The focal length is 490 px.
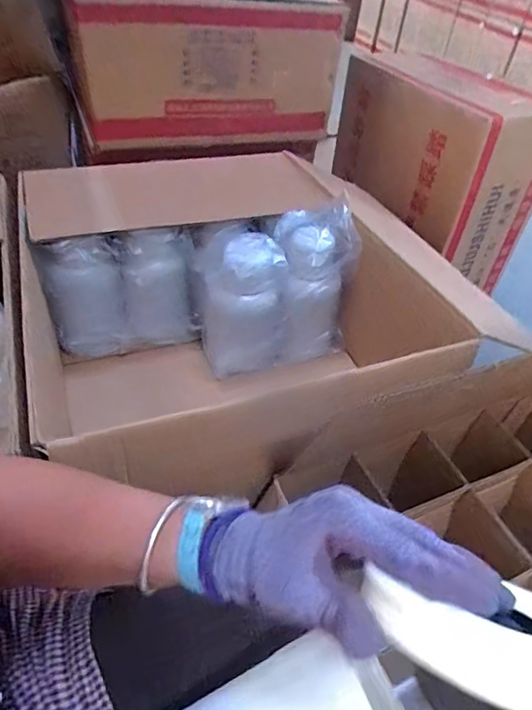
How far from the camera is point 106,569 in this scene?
333mm

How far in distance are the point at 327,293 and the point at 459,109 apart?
1.703ft

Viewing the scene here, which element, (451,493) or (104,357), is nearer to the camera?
(451,493)

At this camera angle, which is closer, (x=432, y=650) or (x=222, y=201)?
(x=432, y=650)

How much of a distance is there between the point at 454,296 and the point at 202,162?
2.253 ft

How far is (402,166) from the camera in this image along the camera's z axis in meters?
1.39

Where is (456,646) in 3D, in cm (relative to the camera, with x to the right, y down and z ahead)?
(8.2, 12.5, 20.9)

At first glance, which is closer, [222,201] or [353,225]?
[353,225]

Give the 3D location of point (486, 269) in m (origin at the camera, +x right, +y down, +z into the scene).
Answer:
(0.573, -0.222, 1.269)

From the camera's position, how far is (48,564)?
0.33 metres

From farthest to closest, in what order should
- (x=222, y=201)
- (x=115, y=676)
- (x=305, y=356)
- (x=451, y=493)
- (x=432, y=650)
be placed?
1. (x=222, y=201)
2. (x=305, y=356)
3. (x=451, y=493)
4. (x=115, y=676)
5. (x=432, y=650)

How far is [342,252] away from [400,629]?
0.68 metres

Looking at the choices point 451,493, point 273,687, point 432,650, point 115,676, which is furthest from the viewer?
point 451,493

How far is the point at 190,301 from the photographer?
943mm

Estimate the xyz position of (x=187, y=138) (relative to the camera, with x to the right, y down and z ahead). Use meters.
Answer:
(-0.169, -0.464, 1.051)

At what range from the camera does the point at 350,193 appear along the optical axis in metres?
1.18

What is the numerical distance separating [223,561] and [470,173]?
103.6 centimetres

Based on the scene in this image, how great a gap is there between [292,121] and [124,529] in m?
1.10

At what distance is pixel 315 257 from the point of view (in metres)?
0.82

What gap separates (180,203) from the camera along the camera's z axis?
1079mm

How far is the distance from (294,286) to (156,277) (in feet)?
0.82

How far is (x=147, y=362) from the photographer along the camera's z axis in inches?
36.17

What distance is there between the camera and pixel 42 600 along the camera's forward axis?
456 mm
